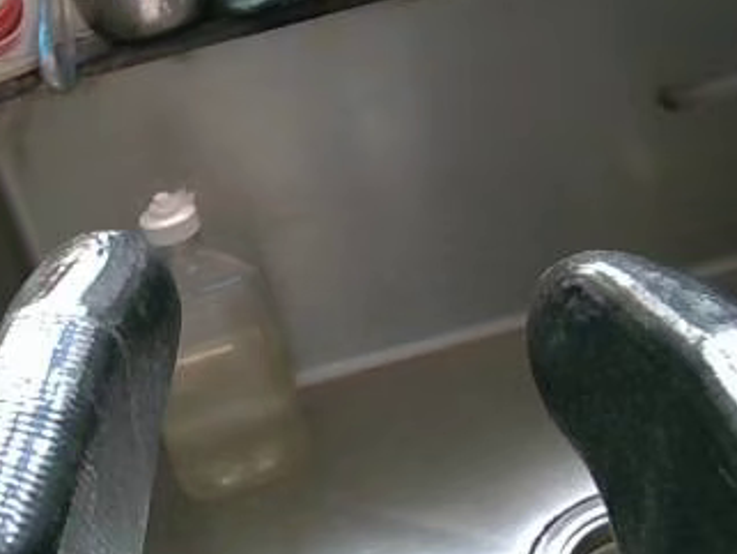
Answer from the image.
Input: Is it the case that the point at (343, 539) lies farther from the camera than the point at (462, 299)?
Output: no
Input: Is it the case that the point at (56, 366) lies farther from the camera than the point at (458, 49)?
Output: no
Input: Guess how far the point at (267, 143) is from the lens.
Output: 52.5 cm
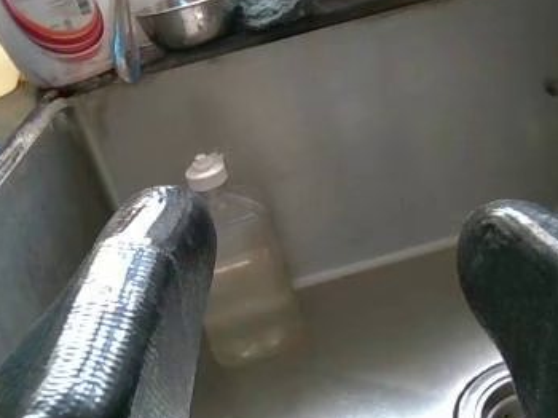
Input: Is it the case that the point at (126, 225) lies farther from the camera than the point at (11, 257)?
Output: no
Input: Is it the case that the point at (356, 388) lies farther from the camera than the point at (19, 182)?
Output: yes
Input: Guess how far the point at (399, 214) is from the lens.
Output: 57.7 cm
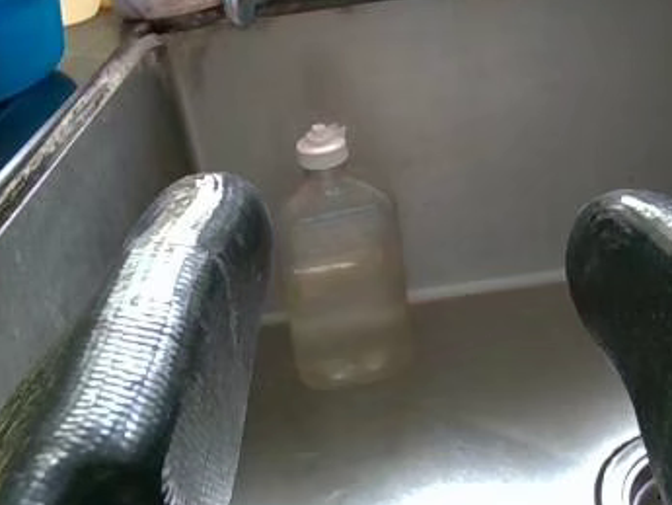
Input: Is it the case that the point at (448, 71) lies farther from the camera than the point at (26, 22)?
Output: yes
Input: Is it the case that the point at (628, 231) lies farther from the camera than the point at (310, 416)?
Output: no
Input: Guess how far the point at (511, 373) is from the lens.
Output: 51.4 cm
